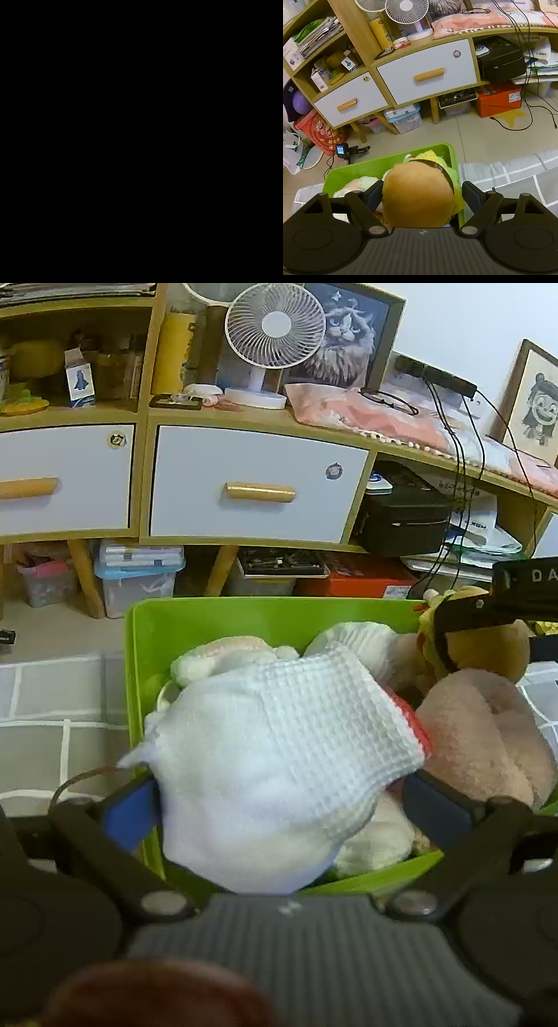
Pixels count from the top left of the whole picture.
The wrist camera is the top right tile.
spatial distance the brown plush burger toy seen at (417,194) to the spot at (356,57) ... 74.1 cm
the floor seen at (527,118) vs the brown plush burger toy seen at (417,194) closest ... the brown plush burger toy
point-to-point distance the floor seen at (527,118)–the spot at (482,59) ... 37.5 cm
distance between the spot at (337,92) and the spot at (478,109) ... 68.4 cm
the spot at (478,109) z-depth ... 73.8 cm
